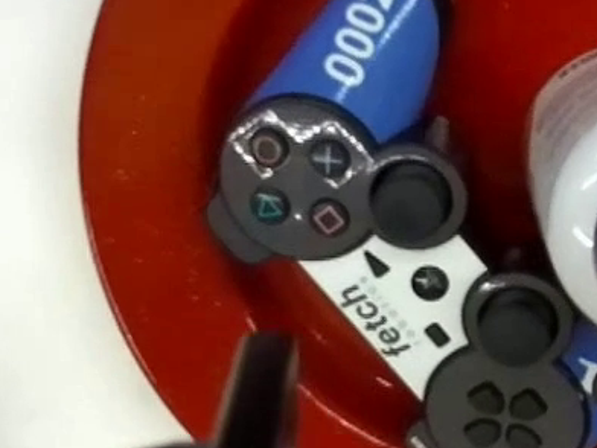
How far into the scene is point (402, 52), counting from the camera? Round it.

Point (402, 52) sits 30 centimeters from the camera.

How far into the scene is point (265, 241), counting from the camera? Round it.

Point (265, 241) sits 31 centimeters from the camera.

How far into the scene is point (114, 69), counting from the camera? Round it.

Point (114, 69) sits 33 centimeters from the camera.

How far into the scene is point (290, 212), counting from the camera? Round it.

Point (290, 212) sits 31 centimeters from the camera.

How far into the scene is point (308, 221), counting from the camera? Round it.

Point (308, 221) sits 31 centimeters from the camera.

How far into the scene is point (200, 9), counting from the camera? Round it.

Point (200, 9) sits 32 centimeters from the camera.

